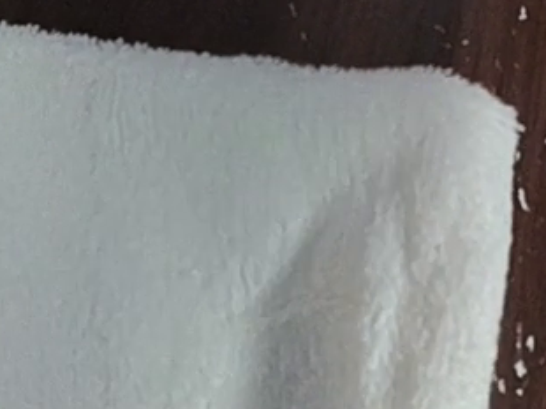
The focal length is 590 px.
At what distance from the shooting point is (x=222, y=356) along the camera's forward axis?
9.8 cm

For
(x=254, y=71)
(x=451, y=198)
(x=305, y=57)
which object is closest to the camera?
(x=451, y=198)

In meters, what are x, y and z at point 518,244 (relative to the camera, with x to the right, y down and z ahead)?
(0.066, 0.010, 0.149)

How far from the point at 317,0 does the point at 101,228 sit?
3.15 inches

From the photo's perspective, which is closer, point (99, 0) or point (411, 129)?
point (411, 129)

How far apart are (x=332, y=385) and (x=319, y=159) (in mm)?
38

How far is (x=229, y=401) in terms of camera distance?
9.6 centimetres

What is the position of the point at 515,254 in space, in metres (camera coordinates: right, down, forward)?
(0.064, 0.013, 0.148)

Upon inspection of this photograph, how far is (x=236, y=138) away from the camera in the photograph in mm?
109

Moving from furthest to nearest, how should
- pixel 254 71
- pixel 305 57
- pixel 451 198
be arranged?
pixel 305 57
pixel 254 71
pixel 451 198

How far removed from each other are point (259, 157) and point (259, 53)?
0.118 ft

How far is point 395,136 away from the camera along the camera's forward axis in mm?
97

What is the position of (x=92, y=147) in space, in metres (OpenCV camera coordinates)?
(-0.033, -0.011, 0.104)

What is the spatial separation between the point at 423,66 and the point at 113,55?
8.1 centimetres

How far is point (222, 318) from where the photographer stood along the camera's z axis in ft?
0.327

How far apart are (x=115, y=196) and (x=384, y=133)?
4.8 cm

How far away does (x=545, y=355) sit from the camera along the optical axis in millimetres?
143

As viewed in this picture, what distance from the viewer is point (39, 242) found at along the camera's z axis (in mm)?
96

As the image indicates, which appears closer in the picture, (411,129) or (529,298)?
(411,129)

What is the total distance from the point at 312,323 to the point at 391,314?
1.4 cm

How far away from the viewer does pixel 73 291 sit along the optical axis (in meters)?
0.095

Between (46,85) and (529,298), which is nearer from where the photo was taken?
(46,85)

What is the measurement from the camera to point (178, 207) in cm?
10.4
